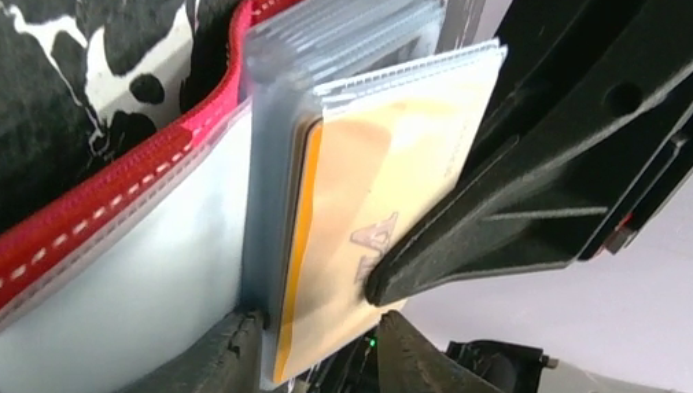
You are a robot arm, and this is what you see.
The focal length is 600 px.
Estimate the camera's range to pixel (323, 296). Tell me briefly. Estimated at 145 mm.
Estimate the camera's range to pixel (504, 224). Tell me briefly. Estimated at 178 mm.
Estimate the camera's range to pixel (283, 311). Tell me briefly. Estimated at 137 mm.
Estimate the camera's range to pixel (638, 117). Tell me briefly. Estimated at 165 mm.
